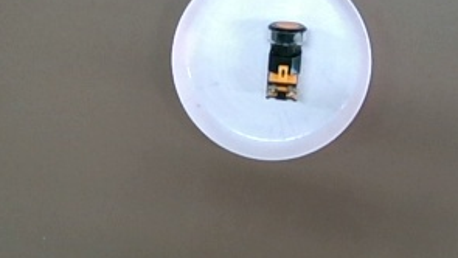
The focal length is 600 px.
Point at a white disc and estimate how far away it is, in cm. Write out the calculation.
Pixel: (221, 44)
Edges: (173, 60), (370, 60)
Span in pixels = 370 − 173 = 197 px
Real span ≈ 18.4 cm
Distance from the camera = focal length × real span / span in pixels = 600 × 18.4 / 197 = 56.0 cm
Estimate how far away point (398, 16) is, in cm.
55.4
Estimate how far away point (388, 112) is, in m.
0.57
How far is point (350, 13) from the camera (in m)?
0.55
